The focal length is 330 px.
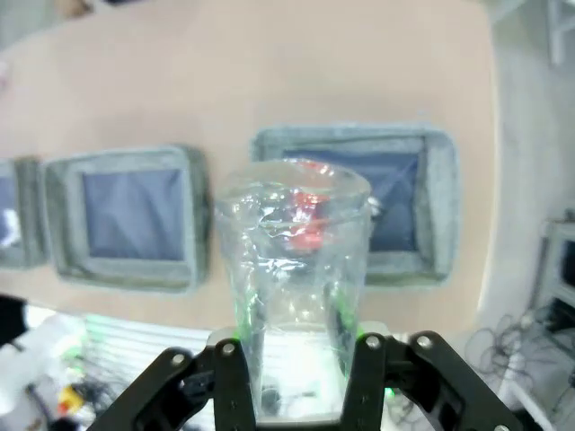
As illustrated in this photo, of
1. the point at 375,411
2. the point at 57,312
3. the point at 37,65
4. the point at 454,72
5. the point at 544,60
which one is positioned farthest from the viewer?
the point at 544,60

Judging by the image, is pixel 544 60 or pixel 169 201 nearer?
pixel 169 201

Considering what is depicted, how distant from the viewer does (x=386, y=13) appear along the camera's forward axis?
0.44 meters

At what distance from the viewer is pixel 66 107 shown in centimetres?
50.6

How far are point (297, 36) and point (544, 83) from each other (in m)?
1.60

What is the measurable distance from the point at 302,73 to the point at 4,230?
72.7 centimetres

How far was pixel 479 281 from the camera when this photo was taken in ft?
1.68

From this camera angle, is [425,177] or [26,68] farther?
[26,68]

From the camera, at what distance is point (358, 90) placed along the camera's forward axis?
0.47 metres

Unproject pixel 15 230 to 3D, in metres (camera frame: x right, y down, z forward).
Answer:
(-0.589, 0.013, 0.538)

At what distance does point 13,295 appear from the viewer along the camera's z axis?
1.942 ft

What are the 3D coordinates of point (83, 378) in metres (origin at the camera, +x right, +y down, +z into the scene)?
(-0.584, 0.442, 0.739)

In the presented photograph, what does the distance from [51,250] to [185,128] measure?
32.1 centimetres

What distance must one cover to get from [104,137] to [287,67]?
0.34m

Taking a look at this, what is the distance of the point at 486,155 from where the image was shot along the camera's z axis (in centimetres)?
47.1

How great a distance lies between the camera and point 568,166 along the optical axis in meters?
1.27

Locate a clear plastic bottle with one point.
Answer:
[292, 243]

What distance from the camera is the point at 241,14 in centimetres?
46.0
